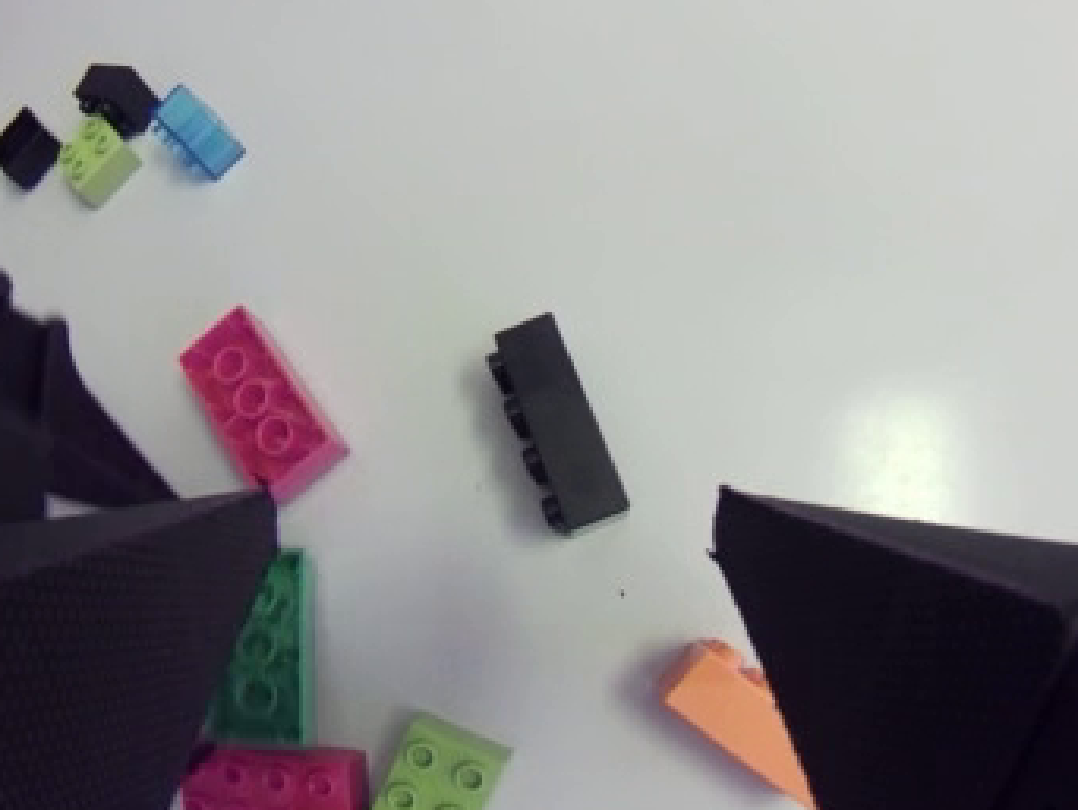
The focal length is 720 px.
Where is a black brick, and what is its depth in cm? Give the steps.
Position in the image: (562, 427)
Edge pixels: (516, 327), (592, 524)
Apparent span = sqrt((592 - 516)^2 + (524 - 327)^2) = 211 px
Physical span ≈ 6.2 cm
Distance from the camera = focal length * physical span / apparent span = 720 * 6.2 / 211 = 21.2 cm
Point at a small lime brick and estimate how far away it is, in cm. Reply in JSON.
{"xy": [96, 168], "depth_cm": 28.6}
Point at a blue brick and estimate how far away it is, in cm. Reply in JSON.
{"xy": [203, 130], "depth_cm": 27.2}
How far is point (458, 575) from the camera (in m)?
0.222
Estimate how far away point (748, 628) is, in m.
0.100
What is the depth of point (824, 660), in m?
0.078
